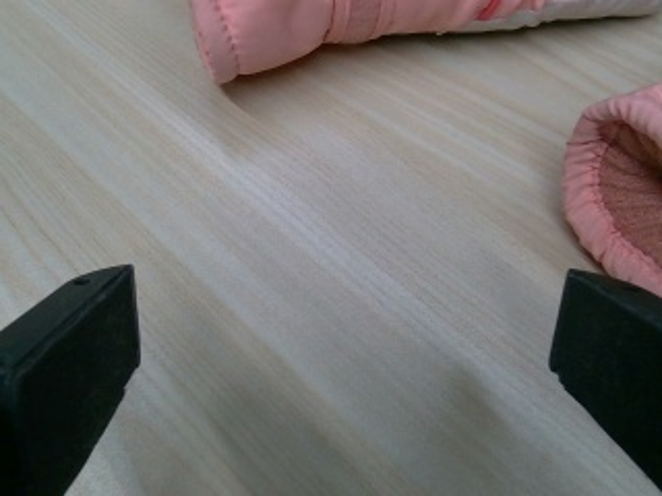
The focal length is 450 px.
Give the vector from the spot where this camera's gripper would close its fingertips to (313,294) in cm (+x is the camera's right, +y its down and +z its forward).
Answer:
(-0.6, 0.5, 1.6)

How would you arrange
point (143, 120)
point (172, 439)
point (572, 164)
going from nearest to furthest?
point (172, 439) < point (572, 164) < point (143, 120)

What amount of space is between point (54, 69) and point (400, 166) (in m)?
0.134

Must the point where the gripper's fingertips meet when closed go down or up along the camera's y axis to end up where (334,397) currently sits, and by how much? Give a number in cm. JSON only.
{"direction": "down", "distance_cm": 3.0}

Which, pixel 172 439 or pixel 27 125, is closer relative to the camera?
pixel 172 439

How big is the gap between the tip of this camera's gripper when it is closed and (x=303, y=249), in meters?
0.025

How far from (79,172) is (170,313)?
0.061 metres

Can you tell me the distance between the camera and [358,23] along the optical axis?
15.4cm

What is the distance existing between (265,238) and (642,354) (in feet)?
0.310

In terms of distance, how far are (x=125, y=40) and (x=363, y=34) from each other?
93 mm

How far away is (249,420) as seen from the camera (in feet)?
0.371

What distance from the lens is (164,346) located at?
0.120 m

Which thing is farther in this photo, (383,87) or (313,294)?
(383,87)

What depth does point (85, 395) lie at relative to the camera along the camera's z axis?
64 millimetres

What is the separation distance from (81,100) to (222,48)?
0.060 metres

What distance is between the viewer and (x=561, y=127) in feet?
0.521

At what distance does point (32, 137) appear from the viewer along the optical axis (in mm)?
148

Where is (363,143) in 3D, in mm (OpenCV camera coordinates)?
(11, -35, 153)

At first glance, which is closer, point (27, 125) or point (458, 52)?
point (27, 125)

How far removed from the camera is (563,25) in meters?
0.181

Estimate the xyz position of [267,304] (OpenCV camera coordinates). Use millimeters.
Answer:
(-18, 16, 126)

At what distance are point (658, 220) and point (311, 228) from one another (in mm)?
92

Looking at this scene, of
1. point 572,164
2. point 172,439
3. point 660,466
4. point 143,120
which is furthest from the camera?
point 143,120

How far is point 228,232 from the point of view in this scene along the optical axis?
0.136m

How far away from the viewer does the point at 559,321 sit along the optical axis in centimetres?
9.1

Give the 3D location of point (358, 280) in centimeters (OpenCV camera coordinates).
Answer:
(0.8, 0.9, 13.1)

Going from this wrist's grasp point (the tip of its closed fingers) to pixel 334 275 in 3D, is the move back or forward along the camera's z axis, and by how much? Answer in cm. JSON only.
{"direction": "forward", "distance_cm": 1.9}
